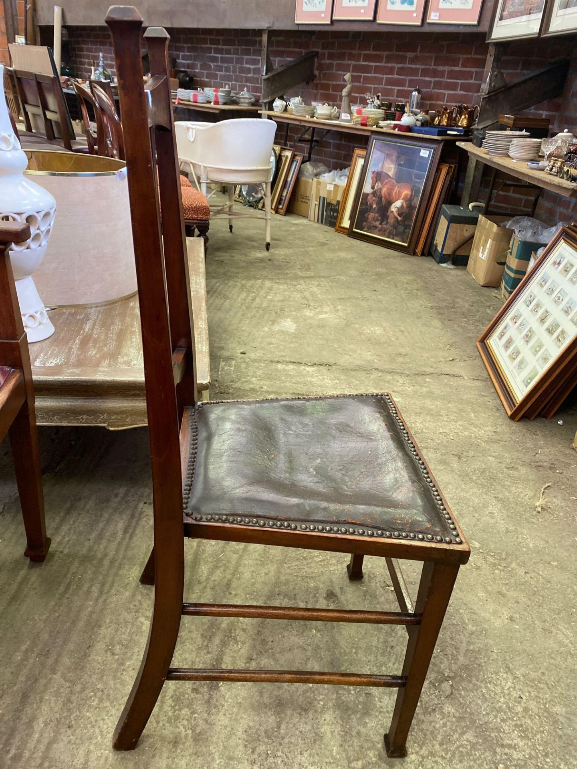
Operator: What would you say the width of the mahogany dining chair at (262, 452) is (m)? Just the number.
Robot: 0.398
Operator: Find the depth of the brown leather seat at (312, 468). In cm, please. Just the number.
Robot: 126.4
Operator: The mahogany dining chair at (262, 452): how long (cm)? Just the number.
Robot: 122.2
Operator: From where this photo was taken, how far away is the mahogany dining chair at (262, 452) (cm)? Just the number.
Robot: 128.1
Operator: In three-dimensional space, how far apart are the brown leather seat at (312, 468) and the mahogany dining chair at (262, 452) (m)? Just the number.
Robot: 0.087
